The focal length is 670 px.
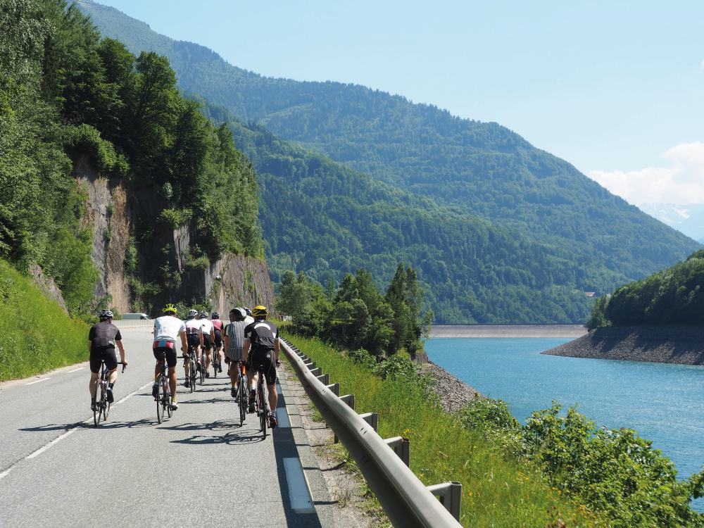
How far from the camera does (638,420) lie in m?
49.6

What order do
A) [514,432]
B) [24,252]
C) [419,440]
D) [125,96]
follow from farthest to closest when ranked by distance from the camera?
[125,96]
[24,252]
[514,432]
[419,440]

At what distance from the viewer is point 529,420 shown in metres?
16.9

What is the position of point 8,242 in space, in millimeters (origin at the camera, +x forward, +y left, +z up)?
(30109, 15507, 970)

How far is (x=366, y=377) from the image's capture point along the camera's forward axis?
14.9 meters

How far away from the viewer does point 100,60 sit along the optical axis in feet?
204

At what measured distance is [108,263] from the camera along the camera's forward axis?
201 ft

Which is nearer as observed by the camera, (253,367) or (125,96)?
(253,367)

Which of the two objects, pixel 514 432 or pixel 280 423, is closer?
pixel 280 423

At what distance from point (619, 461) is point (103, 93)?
197ft

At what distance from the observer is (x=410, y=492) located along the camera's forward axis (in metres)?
4.32

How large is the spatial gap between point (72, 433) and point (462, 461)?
616 cm

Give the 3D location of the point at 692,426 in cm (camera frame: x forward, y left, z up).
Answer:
(4731, -2417, -1152)

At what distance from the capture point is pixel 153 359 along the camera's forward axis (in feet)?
91.0

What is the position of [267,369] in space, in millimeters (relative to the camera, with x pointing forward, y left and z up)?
(10430, 1328, -1647)

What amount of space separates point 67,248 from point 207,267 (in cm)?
2760

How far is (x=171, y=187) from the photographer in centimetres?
7006

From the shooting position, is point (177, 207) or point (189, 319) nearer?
point (189, 319)

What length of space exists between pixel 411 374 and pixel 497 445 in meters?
14.0

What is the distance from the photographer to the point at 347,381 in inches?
540

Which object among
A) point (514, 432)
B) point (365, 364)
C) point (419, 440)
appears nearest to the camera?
point (419, 440)

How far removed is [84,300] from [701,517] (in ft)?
152

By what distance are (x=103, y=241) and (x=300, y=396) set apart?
50.0 meters
